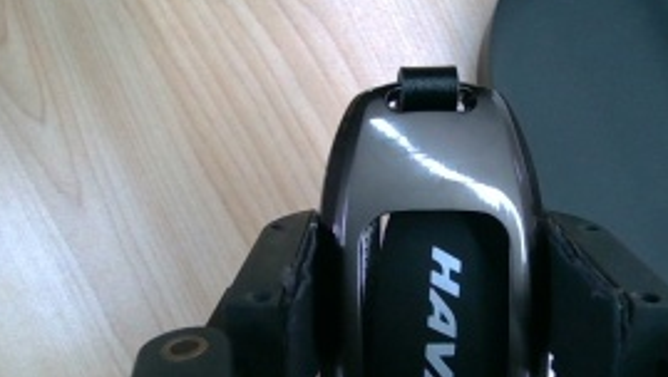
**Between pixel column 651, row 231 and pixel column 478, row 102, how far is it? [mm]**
167 millimetres

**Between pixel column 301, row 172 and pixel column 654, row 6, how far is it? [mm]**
171 millimetres

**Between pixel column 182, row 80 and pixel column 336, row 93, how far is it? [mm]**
67 millimetres

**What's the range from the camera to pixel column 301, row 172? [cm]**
23.4 centimetres

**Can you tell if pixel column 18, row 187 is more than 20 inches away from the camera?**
no

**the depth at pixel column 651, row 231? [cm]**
21.7 centimetres

